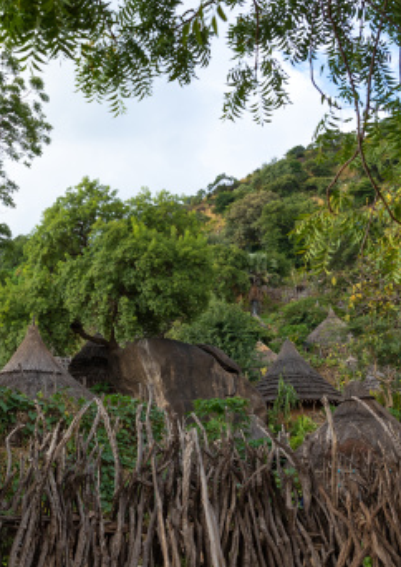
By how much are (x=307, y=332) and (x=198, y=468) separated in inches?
1079

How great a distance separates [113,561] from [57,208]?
13.1 metres

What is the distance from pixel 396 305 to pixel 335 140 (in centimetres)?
880

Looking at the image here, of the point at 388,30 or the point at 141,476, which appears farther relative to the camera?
the point at 141,476

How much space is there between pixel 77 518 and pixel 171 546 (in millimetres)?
784

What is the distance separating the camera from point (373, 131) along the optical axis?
258 centimetres

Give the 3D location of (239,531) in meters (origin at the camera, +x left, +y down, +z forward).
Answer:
(-0.28, 1.82, 6.17)

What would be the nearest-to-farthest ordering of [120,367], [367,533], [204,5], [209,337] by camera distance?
1. [204,5]
2. [367,533]
3. [120,367]
4. [209,337]

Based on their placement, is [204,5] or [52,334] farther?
[52,334]

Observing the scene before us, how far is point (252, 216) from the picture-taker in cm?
4426

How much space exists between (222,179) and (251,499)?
51.4 metres

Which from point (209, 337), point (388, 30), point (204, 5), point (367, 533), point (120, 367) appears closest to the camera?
point (204, 5)

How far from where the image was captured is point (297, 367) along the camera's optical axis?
18780mm

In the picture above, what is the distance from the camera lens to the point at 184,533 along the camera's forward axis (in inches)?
232

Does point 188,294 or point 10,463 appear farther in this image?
point 188,294

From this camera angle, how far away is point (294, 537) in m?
6.36

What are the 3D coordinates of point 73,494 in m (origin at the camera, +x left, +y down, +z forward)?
(0.95, 1.58, 6.16)

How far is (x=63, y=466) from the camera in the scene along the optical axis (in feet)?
20.0

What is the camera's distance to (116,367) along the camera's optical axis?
1582 cm

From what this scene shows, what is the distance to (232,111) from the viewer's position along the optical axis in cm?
343

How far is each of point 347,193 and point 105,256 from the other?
13.9 metres

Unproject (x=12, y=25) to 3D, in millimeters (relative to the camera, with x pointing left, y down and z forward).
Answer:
(456, -625, 1987)

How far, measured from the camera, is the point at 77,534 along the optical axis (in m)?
6.05
